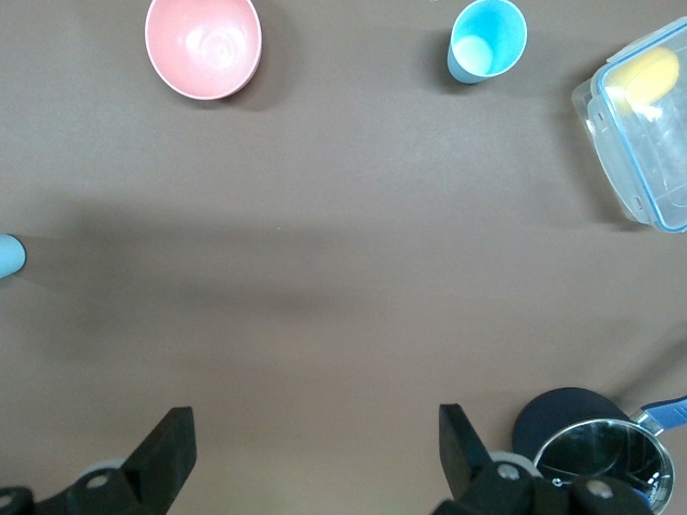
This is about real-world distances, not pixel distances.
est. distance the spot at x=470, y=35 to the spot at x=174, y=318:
0.543 m
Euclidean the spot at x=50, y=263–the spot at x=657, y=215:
0.783 m
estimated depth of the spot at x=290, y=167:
0.546 m
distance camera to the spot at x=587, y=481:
0.099 m
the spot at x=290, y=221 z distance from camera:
0.560 m
